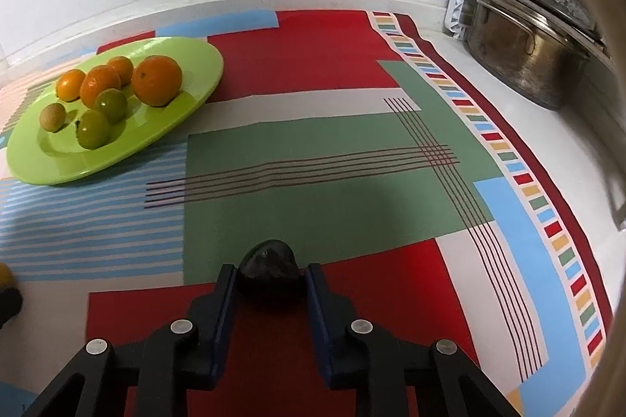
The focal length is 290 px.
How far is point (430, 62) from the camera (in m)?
0.272
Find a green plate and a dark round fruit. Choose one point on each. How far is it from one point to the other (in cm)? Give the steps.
Green plate: pixel (39, 157), depth ≈ 17.3 cm
Dark round fruit: pixel (270, 279), depth ≈ 10.5 cm
Difference across the image ≈ 19.5 cm
Depth difference = 17.3 - 10.5 = 6.8 cm
Distance = √(difference across the image² + depth difference²) = √(19.5² + 6.8²) = 20.7 cm
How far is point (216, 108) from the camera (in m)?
0.211
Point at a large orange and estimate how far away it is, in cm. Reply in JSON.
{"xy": [158, 77], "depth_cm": 18.6}
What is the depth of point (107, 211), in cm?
15.5
